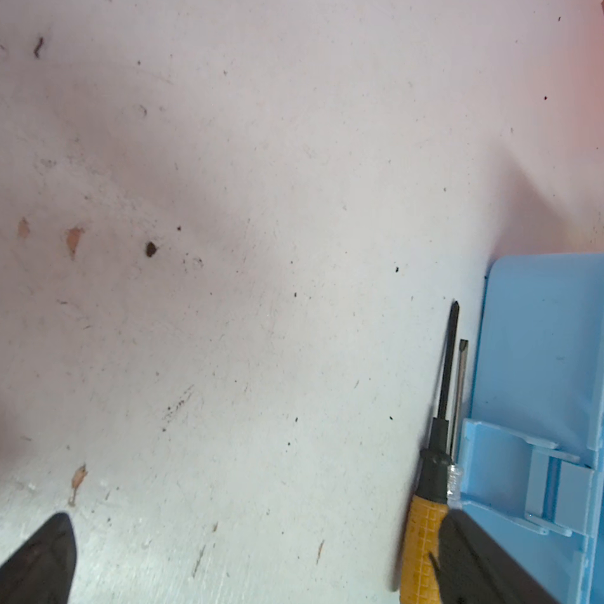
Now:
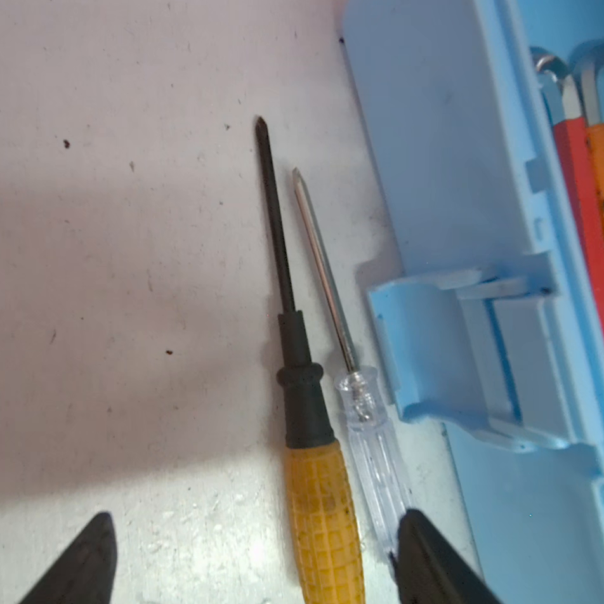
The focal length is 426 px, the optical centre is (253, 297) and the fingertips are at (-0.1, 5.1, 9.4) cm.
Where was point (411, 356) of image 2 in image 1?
[471, 466]
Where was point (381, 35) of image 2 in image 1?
[524, 301]
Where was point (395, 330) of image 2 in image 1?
[470, 449]
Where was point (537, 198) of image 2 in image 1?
[602, 428]
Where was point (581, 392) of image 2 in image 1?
[595, 515]
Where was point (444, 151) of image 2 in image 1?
[549, 379]
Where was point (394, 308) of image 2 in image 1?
[474, 436]
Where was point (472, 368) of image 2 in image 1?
[522, 486]
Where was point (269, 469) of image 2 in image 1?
[401, 506]
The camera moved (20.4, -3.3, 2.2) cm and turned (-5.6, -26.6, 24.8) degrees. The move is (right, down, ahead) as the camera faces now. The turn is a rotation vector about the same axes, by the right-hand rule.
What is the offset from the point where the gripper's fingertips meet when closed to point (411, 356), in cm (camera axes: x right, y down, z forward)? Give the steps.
Same point in image 1: (471, 466)
Lens distortion: small
Without the rotation = (471, 466) rotated by (5.6, 26.6, -24.8) degrees = (897, 281)
Shift in x = 897 − 411 = 486 px
Pixels from centre = 897 − 253 = 644 px
Depth = (focal length × move right − pixels from centre × move ahead) / shift = (426 × 20.4 − 644 × 2.2) / 486 = (8690.4 − 1416.8) / 486 = 7273.6 / 486 = 15.0 cm
Right of the camera ≈ 5.6 cm
Down from the camera ≈ 1.9 cm
From the fingertips = (right, down, depth) − fingertips = (5.6, 1.9, 15.0) − (-0.1, 5.1, 9.4) = (5.7, -3.2, 5.6) cm
Between the fingers? no
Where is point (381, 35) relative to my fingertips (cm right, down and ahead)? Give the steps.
Same point in image 1: (524, 301)
Lens distortion: small
Without the rotation = (524, 301) rotated by (5.6, 26.6, -24.8) degrees = (909, -2)
Shift in x = 909 − 381 = 528 px
Pixels from centre = 909 − 253 = 656 px
Depth = (focal length × move right − pixels from centre × move ahead) / shift = (426 × 20.4 − 656 × 2.2) / 528 = (8690.4 − 1443.2) / 528 = 7247.2 / 528 = 13.7 cm
Right of the camera ≈ 4.1 cm
Down from the camera ≈ -7.9 cm
From the fingertips = (right, down, depth) − fingertips = (4.1, -7.9, 13.7) − (-0.1, 5.1, 9.4) = (4.2, -13.0, 4.3) cm
Between the fingers? no
